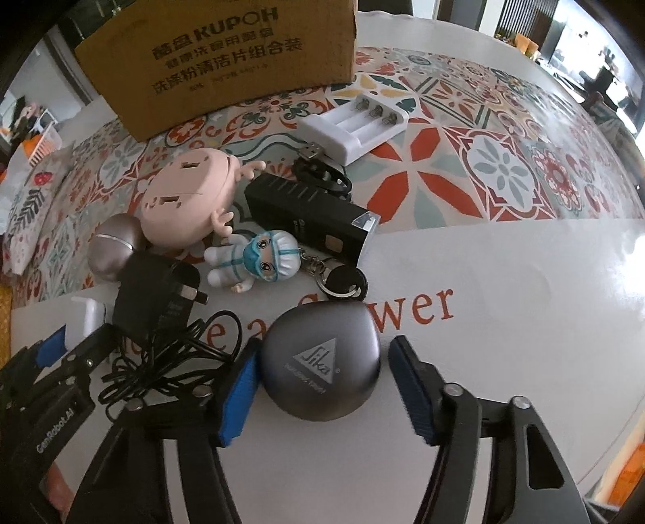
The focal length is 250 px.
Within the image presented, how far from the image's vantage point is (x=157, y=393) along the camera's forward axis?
4.48 inches

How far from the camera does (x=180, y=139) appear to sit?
176 millimetres

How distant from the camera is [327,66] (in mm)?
155

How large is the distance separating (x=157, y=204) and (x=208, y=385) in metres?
0.104

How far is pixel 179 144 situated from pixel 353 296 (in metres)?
0.204

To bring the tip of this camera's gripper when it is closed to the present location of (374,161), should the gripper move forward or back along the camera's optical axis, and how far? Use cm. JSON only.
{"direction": "forward", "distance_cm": 2.6}

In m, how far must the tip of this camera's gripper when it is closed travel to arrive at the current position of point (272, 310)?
0.035

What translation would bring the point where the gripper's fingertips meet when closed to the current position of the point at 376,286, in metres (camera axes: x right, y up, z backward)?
(0.026, 0.032, -0.002)

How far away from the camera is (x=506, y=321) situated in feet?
0.398

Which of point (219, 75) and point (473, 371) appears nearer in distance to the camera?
point (473, 371)

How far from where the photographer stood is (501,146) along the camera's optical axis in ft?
0.529

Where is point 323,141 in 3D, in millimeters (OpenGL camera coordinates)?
(-2, 87, -142)

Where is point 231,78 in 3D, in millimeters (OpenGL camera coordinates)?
(-81, 169, -148)

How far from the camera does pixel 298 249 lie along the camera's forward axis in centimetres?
11.8

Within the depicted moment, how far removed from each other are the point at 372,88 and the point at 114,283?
0.280 m

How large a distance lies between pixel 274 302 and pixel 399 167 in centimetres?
12.0

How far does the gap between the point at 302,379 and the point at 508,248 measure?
152 mm

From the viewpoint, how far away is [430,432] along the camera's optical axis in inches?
2.45

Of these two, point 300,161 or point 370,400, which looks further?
point 300,161

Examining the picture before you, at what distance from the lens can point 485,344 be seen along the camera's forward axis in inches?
4.68

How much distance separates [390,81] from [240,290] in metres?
0.242

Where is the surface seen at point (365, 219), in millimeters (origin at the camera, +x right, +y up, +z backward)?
(18, 27, -112)

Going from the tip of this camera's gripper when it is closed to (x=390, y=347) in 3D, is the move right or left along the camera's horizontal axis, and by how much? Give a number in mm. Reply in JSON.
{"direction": "right", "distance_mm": 30}

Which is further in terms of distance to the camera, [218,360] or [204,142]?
[204,142]

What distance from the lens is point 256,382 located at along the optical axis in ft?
0.331
